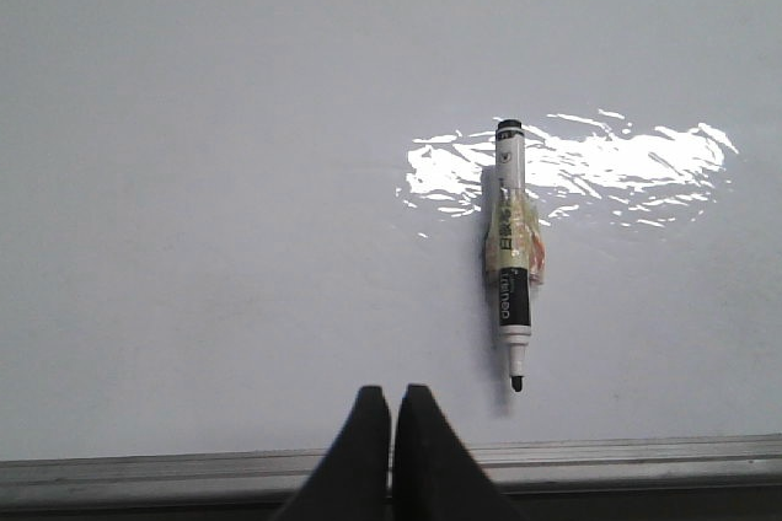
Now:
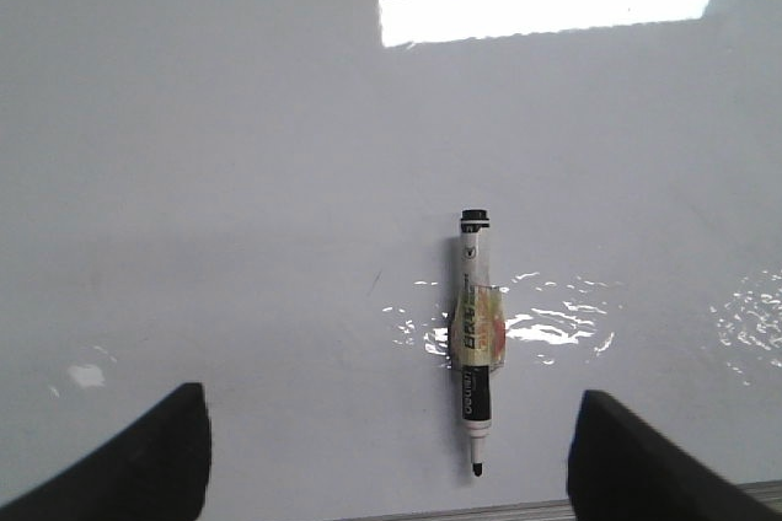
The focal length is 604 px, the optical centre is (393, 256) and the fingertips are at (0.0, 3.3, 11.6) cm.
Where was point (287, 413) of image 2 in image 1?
[308, 329]
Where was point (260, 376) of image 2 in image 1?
[282, 289]
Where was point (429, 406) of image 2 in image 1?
[462, 328]
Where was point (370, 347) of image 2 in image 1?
[399, 266]
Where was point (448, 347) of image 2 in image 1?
[482, 266]
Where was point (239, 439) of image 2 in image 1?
[255, 353]
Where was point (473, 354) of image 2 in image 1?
[510, 255]
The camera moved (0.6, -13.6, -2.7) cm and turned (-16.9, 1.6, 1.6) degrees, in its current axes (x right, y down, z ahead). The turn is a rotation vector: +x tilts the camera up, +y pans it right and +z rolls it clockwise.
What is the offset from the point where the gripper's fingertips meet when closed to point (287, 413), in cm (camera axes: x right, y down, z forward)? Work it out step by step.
Match in image 1: (308, 329)
Lens distortion: small
Corrected for the turn = (308, 329) rotated by (16.9, -1.6, -1.6) degrees = (289, 152)
Parallax in y = 152 − 413 = -261 px
Pixels from centre = 152 − 256 = -104 px
Depth = (focal length × move down − pixels from centre × move ahead) / parallax = (604 × (-13.6) − (-104) × (-2.7)) / (-261) = (-8214.4 − 280.8) / (-261) = -8495.2 / (-261) = 32.5 cm
Right of the camera = (x − centre x) × depth / focal length = (287 − 393) × 32.5 / 604 = -5.7 cm
Down from the camera = (y − centre y) × depth / focal length = (413 − 256) × 32.5 / 604 = 8.4 cm
Offset = (right, down, depth) − fingertips = (-5.7, 8.4, 32.5) − (0.0, 3.3, 11.6) = (-5.7, 5.1, 20.9) cm
If I closed now, would that point be between the fingertips? no
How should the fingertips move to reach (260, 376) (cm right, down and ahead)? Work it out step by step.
Match in image 1: (282, 289)
Lens distortion: small
Corrected for the turn = (282, 289) rotated by (16.9, -1.6, -1.6) degrees = (260, 111)
Parallax in y = 111 − 376 = -265 px
Pixels from centre = 111 − 256 = -145 px
Depth = (focal length × move down − pixels from centre × move ahead) / parallax = (604 × (-13.6) − (-145) × (-2.7)) / (-265) = (-8214.4 − 391.5) / (-265) = -8605.9 / (-265) = 32.5 cm
Right of the camera = (x − centre x) × depth / focal length = (260 − 393) × 32.5 / 604 = -7.2 cm
Down from the camera = (y − centre y) × depth / focal length = (376 − 256) × 32.5 / 604 = 6.5 cm
Offset = (right, down, depth) − fingertips = (-7.2, 6.5, 32.5) − (0.0, 3.3, 11.6) = (-7.2, 3.2, 20.9) cm
If I closed now, would that point be between the fingertips? no
